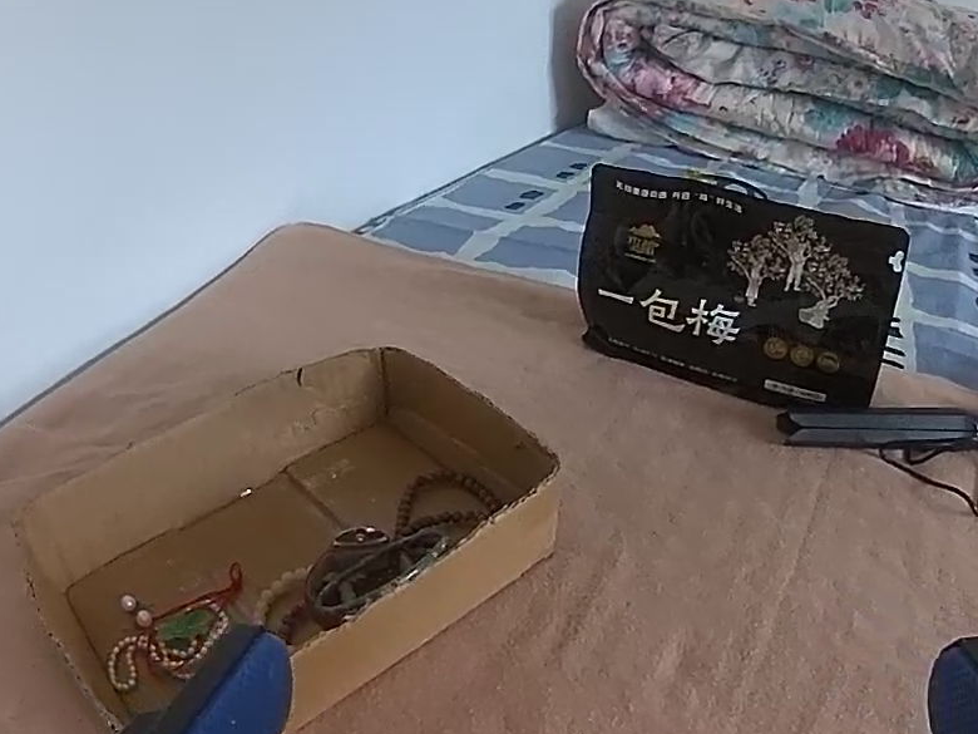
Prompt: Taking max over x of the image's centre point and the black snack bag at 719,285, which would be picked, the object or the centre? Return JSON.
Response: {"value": "the object"}

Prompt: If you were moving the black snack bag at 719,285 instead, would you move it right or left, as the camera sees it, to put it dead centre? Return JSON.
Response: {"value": "left"}

